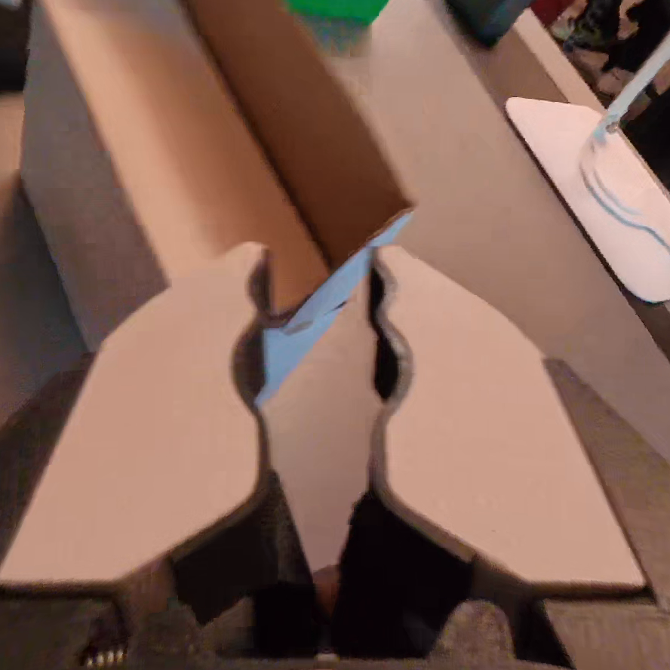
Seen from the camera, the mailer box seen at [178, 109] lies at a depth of 20.1 centimeters.
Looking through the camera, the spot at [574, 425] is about 8.4 centimeters away.
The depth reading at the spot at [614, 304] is 47.1 centimeters.
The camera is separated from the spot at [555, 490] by 7.6 centimeters.
